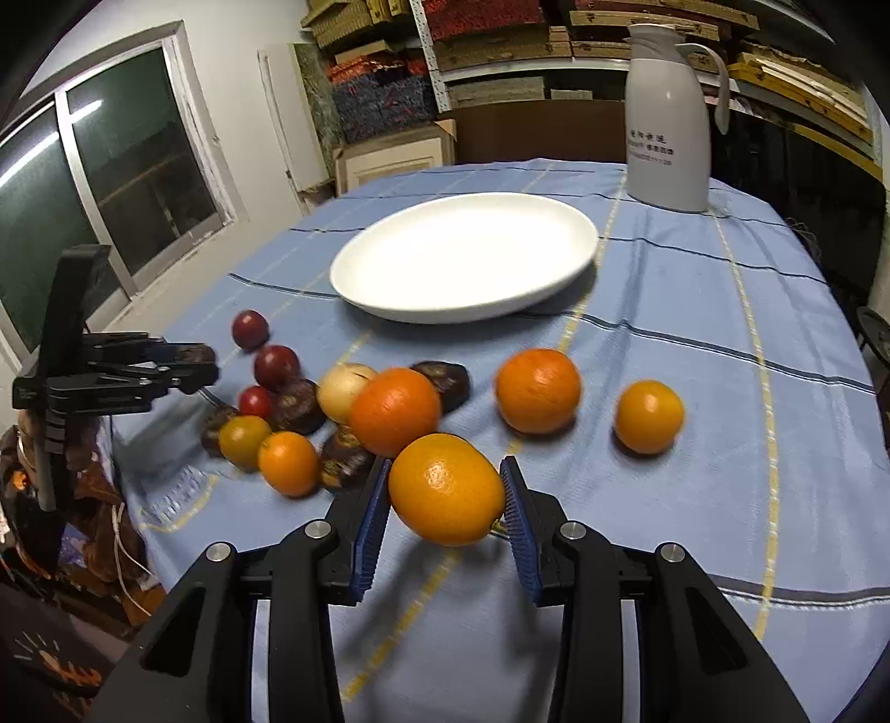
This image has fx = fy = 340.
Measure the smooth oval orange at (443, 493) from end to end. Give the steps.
Actual size: about 3.3 cm
Endpoints: (410, 529), (481, 454)
Apparent size = sqrt((481 - 410)^2 + (529 - 454)^2) = 103 px
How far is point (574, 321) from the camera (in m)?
0.236
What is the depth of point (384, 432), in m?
0.146
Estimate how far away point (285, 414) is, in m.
0.206
